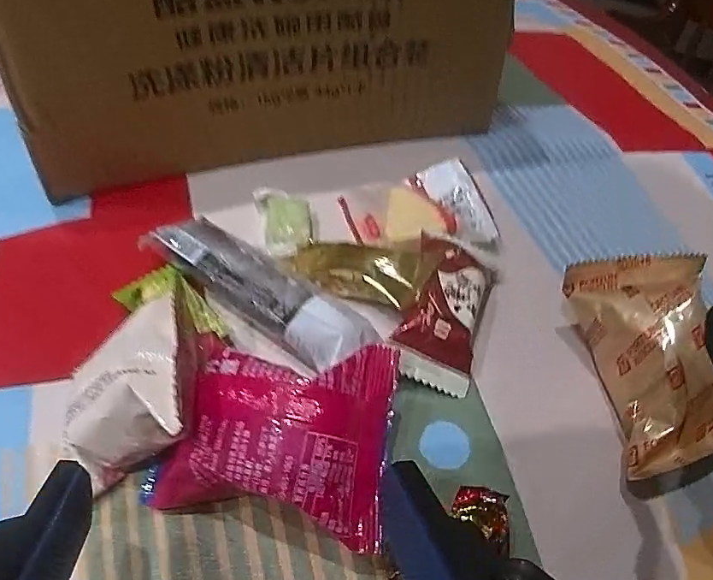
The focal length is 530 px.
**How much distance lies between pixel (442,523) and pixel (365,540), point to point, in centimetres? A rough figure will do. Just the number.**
5

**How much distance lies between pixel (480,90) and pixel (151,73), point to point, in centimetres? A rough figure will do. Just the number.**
16

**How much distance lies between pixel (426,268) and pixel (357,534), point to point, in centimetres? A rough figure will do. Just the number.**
10

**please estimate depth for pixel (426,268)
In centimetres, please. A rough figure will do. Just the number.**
19

